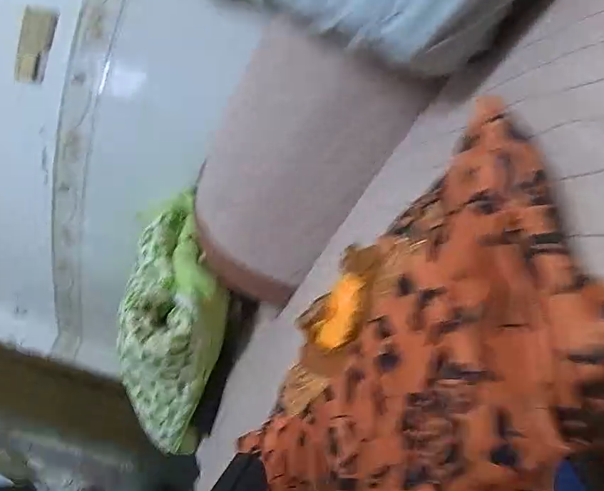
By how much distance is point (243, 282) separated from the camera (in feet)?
2.205

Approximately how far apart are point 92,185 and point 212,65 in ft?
1.291

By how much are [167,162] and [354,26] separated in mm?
634

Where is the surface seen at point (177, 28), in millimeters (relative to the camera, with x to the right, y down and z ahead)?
(-234, -382, 685)

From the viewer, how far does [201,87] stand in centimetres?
76.0

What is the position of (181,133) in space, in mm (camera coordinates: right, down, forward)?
(-242, -223, 823)

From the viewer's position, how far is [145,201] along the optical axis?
36.74 inches

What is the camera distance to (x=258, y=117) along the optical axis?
55.4cm

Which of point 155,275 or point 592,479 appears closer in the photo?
point 592,479

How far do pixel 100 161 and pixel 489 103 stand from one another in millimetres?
827

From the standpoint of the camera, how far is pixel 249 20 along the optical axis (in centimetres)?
67.3

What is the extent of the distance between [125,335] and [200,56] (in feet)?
1.653

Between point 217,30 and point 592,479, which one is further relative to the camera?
point 217,30

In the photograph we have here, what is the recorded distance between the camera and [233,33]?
2.265 feet

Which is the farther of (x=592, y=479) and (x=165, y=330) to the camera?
(x=165, y=330)

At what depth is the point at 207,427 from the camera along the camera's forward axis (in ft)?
2.827

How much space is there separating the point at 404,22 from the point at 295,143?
24.8 cm

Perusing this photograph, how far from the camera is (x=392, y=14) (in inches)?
11.44

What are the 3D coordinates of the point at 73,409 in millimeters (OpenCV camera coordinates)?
(-776, 473, 1229)

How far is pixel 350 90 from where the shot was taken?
1.474 feet

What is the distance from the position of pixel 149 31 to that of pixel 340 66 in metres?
0.447
